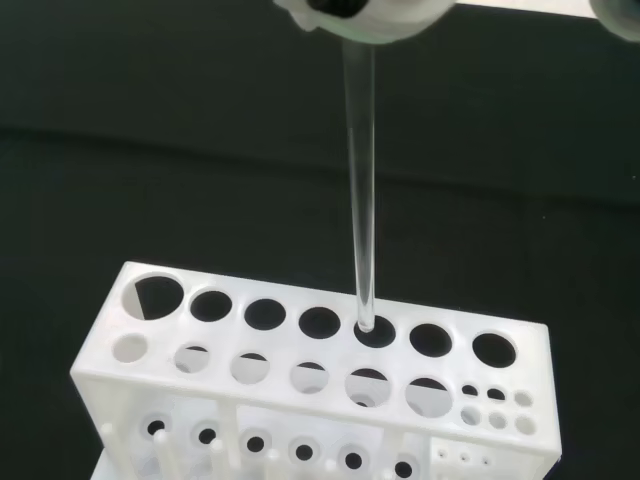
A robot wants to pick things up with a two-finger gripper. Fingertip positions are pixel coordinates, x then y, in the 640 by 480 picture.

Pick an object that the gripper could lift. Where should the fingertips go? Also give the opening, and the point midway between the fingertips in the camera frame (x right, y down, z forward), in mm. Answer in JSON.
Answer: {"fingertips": [[339, 173], [408, 107]], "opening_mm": 46, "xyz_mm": [18, -36, 212]}

